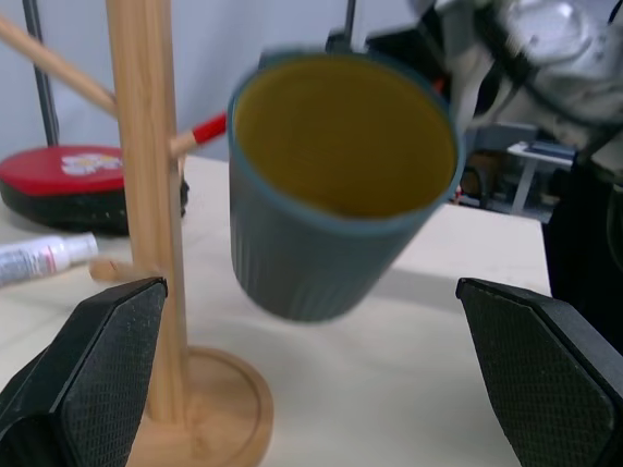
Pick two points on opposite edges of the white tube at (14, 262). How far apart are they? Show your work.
Physical size: about 3.7 cm
Edge pixels: (11, 243), (18, 282)
Size in the image = sqrt((18 - 11)^2 + (282 - 243)^2) = 40 px
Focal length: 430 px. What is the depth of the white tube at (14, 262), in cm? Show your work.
Depth = focal length * physical size / size in the image = 430 * 3.7 / 40 = 39.8 cm
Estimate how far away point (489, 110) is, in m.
0.244
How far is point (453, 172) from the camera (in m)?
0.165
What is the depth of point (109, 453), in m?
0.070
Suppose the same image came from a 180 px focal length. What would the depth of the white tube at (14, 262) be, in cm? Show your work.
Depth = focal length * physical size / size in the image = 180 * 3.7 / 40 = 16.6 cm
